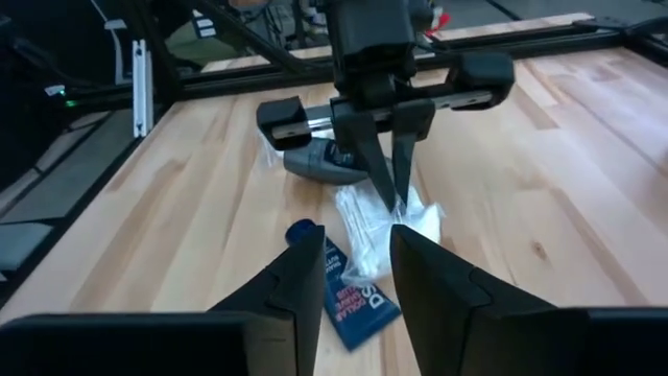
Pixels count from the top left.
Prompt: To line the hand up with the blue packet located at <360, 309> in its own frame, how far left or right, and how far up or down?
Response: right 0.9 cm; down 10.8 cm

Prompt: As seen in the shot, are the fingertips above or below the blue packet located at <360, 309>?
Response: above

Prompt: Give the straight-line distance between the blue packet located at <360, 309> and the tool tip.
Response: about 14.4 cm

